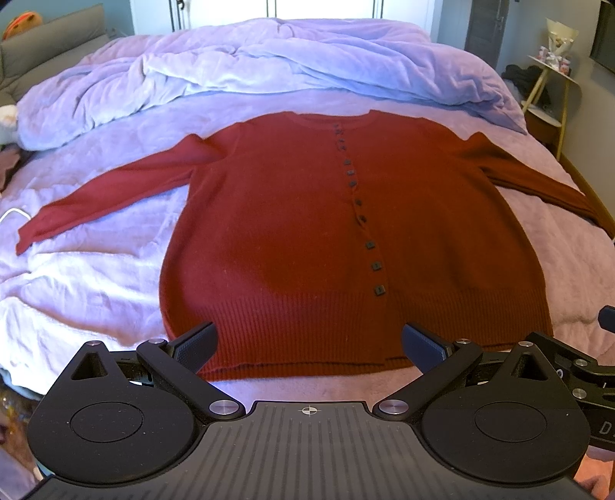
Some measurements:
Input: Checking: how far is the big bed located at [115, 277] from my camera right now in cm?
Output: 29.4 cm
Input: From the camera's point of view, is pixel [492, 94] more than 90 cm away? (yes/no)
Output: No
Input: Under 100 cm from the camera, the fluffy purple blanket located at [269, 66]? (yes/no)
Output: Yes
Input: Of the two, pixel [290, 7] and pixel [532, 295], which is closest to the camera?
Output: Pixel [532, 295]
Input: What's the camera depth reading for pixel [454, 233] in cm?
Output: 32.6 cm
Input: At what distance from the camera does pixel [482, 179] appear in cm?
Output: 39.0 cm
